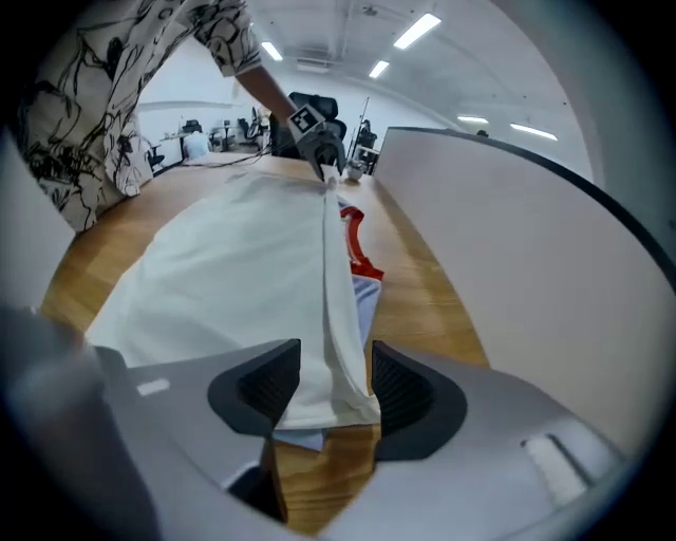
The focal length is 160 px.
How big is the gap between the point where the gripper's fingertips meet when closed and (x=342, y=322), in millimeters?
47

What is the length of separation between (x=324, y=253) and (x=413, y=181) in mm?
366

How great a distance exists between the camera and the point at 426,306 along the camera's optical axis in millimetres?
200

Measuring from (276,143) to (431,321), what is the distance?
4.146 feet

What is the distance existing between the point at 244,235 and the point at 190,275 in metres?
0.090

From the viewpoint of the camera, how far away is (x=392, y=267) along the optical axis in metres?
0.241

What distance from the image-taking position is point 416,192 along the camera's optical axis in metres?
0.382

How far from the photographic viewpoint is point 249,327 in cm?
12.2

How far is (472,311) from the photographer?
0.657 feet

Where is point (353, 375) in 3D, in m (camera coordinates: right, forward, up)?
(0.013, 0.116, -0.093)

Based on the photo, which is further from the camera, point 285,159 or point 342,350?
point 285,159

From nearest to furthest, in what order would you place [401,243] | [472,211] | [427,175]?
1. [472,211]
2. [401,243]
3. [427,175]

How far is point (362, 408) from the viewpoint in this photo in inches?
3.89

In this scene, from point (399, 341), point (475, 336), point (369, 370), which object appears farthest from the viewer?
point (475, 336)

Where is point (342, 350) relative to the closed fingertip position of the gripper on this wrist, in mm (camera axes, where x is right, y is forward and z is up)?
(11, 25, -24)

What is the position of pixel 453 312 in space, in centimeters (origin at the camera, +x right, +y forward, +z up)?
(17.4, 20.4, -7.4)

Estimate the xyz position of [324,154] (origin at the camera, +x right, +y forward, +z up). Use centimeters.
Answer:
(-3.7, 39.8, 30.6)

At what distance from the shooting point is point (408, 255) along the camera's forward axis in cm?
27.9

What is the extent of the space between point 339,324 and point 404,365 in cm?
9.0

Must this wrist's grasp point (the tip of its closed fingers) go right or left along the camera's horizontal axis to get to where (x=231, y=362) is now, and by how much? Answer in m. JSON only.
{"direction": "left", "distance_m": 0.039}

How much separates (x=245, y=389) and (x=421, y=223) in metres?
0.417

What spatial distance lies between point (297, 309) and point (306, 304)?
0.011 m

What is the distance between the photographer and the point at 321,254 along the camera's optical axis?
0.704ft

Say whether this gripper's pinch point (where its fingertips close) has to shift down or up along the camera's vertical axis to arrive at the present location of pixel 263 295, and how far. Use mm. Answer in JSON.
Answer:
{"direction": "up", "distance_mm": 21}

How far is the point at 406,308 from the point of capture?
19.1 centimetres

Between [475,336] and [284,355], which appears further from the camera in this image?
[475,336]

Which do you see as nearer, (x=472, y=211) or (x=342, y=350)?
(x=342, y=350)
